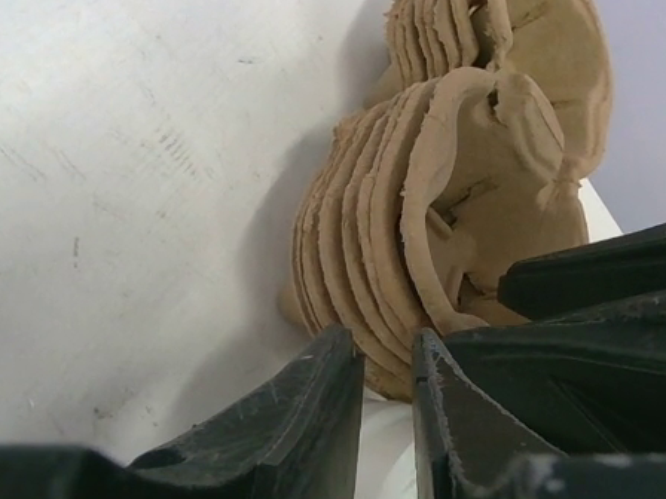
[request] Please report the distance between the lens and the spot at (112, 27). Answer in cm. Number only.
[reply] 23.2
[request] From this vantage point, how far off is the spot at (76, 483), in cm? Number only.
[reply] 3.5
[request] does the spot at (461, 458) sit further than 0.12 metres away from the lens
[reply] No
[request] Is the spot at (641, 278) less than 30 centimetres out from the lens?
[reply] Yes
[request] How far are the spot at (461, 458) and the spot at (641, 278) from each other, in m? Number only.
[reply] 0.103
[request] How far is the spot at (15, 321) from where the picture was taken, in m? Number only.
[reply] 0.190
